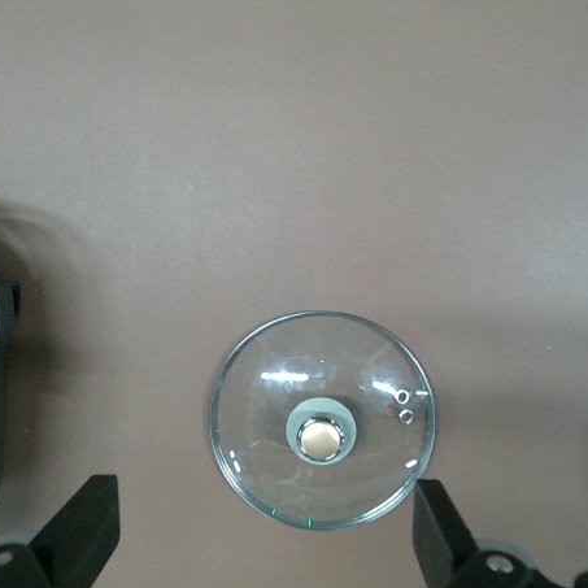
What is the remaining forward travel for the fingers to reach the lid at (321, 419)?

about 31.9 centimetres

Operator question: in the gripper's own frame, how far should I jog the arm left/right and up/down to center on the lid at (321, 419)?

3.2 centimetres right, 6.7 centimetres down

